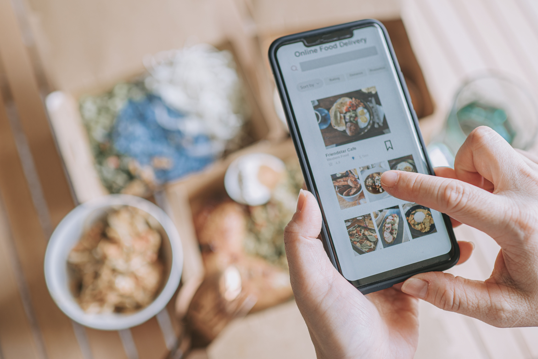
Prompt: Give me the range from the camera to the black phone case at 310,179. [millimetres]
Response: Approximately 237 mm

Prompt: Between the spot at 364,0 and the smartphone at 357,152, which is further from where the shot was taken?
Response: The spot at 364,0

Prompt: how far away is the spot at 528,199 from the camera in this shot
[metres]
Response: Approximately 0.218 m

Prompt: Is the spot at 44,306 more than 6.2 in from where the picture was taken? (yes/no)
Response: Yes

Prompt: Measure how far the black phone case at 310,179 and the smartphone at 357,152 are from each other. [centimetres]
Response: Approximately 3.3 cm

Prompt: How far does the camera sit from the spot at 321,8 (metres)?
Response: Approximately 0.325 m

